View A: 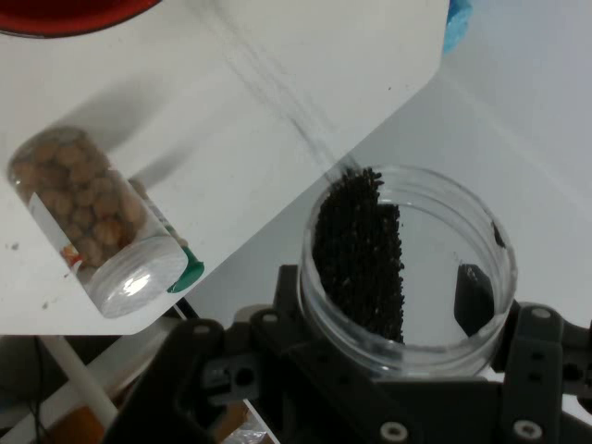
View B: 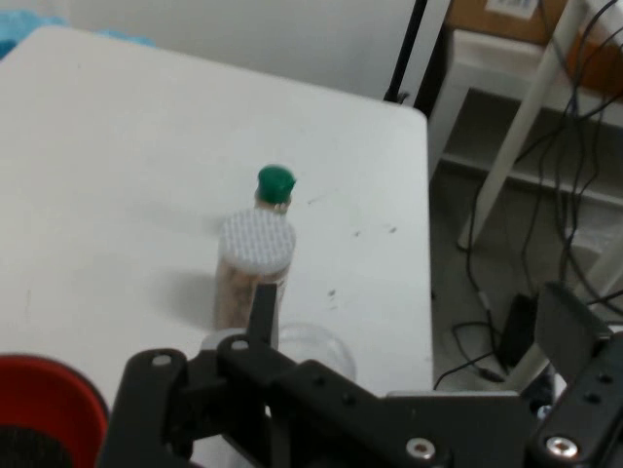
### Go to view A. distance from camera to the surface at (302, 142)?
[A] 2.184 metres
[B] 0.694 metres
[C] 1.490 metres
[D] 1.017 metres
B

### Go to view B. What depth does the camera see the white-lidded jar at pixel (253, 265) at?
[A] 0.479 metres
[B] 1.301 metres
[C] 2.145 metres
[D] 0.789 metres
A

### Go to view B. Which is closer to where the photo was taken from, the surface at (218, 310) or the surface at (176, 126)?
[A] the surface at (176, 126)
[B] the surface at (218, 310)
B

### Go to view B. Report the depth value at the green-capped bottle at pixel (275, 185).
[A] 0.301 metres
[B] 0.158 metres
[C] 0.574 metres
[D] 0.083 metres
C

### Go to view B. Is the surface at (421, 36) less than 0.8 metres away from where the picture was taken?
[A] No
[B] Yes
A

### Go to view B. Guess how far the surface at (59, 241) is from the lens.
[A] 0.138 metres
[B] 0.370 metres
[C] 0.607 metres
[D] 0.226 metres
C

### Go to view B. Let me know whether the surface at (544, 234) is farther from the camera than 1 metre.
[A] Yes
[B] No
A

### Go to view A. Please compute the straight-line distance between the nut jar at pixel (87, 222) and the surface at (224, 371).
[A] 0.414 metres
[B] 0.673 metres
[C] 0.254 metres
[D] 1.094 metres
C

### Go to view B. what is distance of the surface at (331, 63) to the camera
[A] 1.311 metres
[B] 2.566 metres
A

